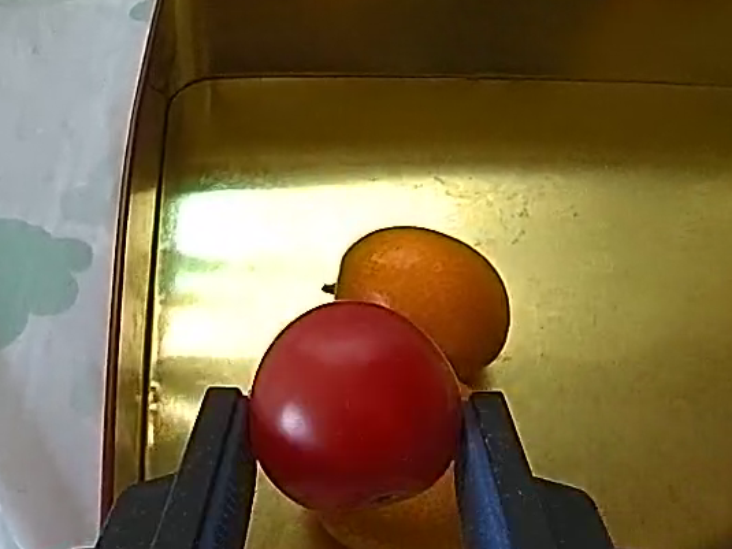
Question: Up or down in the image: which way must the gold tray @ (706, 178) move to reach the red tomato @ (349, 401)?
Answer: down

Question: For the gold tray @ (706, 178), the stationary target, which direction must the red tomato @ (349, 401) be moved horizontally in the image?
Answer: right

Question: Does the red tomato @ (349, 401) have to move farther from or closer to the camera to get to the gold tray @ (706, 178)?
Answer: farther

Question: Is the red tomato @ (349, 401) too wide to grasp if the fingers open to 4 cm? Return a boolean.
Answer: false

